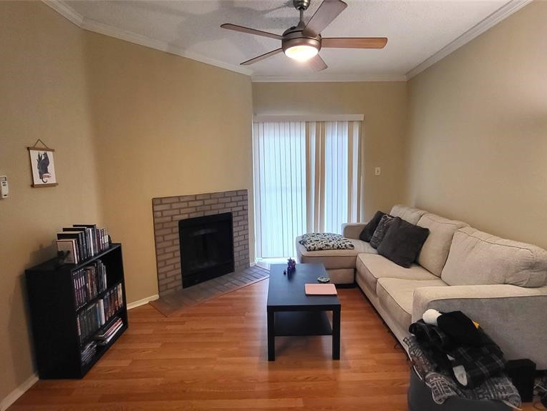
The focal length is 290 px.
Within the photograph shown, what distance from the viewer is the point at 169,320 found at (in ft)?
8.91

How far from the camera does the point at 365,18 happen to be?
2.35 m

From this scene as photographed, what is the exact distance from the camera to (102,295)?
232 centimetres

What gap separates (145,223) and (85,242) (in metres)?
0.89

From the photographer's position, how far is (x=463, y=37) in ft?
8.58

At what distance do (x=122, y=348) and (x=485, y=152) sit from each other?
11.3ft

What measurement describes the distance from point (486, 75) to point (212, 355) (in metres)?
3.22

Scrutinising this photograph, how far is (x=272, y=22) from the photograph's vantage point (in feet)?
8.02

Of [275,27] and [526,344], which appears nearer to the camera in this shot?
[526,344]

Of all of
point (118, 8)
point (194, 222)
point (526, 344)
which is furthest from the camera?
point (194, 222)

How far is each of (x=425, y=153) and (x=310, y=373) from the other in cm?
286

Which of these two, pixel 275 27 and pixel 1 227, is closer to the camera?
pixel 1 227

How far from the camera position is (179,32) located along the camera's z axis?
8.81 ft

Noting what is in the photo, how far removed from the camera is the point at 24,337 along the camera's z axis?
1.98m

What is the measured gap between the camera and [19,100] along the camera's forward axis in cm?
194

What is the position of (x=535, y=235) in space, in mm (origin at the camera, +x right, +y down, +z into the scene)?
(1851, 213, 1932)

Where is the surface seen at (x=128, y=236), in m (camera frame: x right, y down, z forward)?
(-1.43, 0.31, 2.92)

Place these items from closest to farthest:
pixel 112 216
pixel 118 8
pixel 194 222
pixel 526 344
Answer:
1. pixel 526 344
2. pixel 118 8
3. pixel 112 216
4. pixel 194 222

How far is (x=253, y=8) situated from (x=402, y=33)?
1409 mm

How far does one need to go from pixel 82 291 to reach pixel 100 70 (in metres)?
1.90

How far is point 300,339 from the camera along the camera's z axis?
2359mm

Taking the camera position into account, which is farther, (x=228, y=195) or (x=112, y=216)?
(x=228, y=195)

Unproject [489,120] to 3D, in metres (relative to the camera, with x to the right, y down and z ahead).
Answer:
(1.85, -0.72, 2.36)
